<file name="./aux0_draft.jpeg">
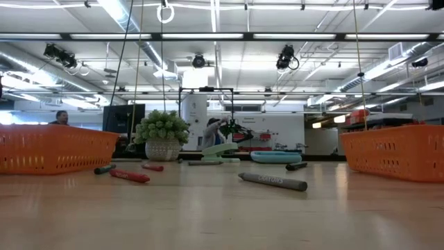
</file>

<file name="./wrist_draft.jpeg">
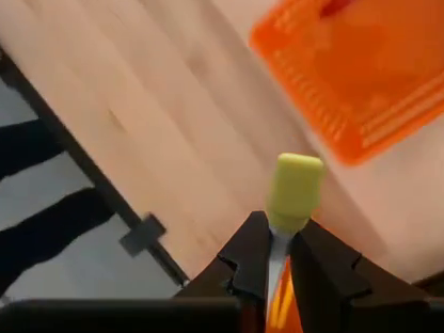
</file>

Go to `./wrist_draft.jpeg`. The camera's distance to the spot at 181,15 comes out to 291 millimetres.
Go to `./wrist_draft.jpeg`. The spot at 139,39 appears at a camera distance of 311 millimetres.
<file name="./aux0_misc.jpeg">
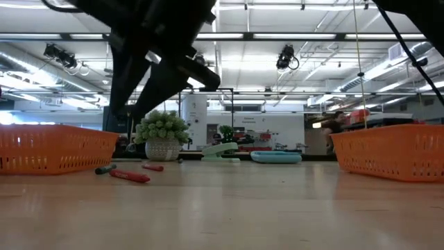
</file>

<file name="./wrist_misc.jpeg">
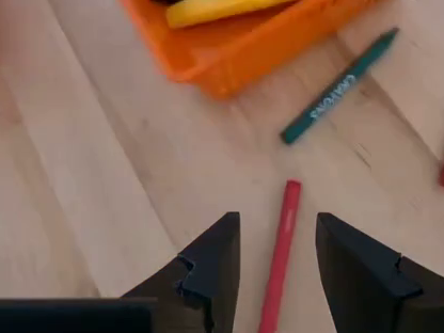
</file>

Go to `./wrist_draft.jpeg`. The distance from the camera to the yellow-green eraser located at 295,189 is 74 millimetres.
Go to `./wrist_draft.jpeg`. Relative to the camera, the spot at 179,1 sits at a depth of 288 millimetres.
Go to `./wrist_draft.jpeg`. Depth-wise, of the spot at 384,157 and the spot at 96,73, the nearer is the spot at 384,157.
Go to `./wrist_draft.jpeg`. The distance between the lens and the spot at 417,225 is 277 millimetres.
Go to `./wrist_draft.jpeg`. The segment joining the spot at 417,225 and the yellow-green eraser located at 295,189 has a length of 255 millimetres.
